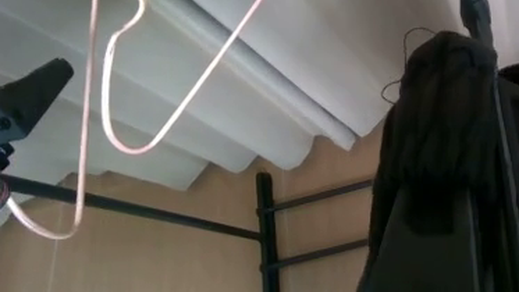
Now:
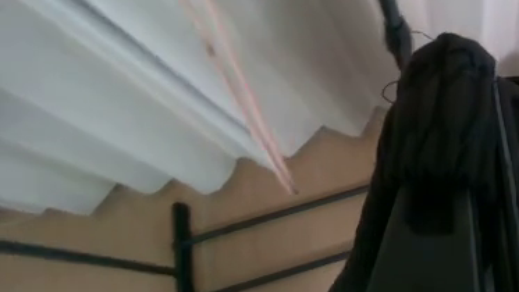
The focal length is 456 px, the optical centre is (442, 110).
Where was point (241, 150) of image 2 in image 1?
[318, 129]
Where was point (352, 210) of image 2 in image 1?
hidden
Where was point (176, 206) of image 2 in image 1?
[260, 175]
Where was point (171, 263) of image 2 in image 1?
[257, 228]
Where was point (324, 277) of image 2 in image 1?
hidden
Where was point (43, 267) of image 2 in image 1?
[151, 226]
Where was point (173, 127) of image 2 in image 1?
[256, 102]
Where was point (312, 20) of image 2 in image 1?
out of view
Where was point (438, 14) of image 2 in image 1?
out of view
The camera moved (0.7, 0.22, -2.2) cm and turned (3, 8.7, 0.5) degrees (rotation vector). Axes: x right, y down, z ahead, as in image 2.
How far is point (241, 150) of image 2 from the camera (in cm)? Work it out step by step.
In image 1: (318, 129)
Lens distortion: small
Without the rotation = (318, 129) rotated by (-3, -8.7, -0.5) degrees = (239, 156)
Disparity in y = 156 - 150 = 6 px, too small to triangulate
Estimated depth: about 116.3 cm
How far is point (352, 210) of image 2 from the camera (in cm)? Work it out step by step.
In image 1: hidden, so can't triangulate
Estimated depth: about 128.4 cm
